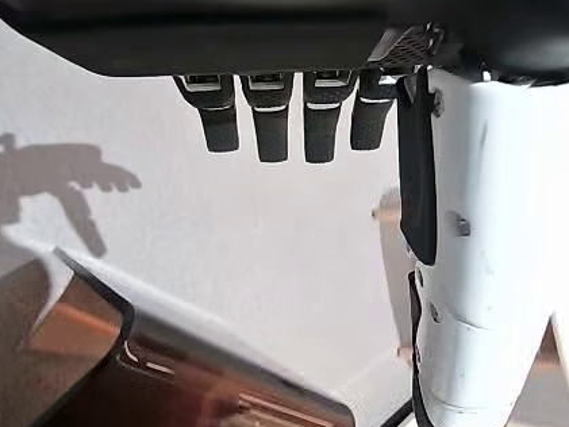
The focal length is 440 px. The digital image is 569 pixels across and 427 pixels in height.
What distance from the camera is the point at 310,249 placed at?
913mm

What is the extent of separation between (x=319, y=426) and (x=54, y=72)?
0.575 metres

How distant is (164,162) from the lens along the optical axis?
71.2cm

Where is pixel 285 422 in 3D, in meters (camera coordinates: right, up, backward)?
(0.002, -0.200, -0.431)

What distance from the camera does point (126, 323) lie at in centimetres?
31.0

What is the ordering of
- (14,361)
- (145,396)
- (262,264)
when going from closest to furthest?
(145,396), (14,361), (262,264)

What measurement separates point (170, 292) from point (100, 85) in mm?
336

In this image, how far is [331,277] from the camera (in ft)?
3.111

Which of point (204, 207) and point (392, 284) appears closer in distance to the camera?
point (204, 207)

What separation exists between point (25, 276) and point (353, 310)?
2.135ft

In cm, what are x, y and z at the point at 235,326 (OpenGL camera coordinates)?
(-8.4, -19.6, -77.4)

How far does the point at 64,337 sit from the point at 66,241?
0.127m

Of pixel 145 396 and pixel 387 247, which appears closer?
pixel 145 396

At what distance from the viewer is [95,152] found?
0.643 metres

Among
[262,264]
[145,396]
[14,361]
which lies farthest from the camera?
[262,264]

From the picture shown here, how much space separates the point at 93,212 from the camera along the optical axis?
0.634m

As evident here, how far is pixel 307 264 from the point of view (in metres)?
0.905

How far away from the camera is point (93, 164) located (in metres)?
0.640

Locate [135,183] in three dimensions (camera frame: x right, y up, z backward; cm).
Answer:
(-23.0, 4.8, -67.8)

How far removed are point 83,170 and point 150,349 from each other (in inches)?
15.45

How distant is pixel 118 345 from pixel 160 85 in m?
0.524

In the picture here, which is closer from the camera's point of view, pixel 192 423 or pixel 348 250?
pixel 192 423

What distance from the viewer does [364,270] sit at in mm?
1021
